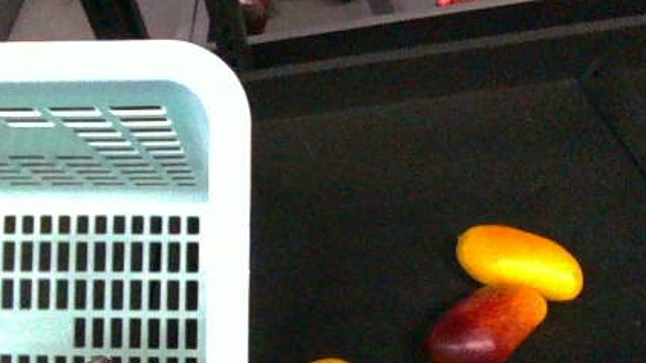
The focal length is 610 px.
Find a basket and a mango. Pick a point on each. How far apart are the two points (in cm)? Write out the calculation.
Basket: pixel (35, 201), depth ~ 46.8 cm
Mango: pixel (499, 255), depth ~ 57.7 cm
Difference in the image plane ~ 39.2 cm
Depth difference = 57.7 - 46.8 = 10.9 cm
Straight-line distance = sqrt(difference in the image plane**2 + depth difference**2) = sqrt(39.2**2 + 10.9**2) = 40.7 cm
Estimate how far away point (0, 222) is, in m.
0.469
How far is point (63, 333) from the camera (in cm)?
47.3
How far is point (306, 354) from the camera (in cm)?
57.0
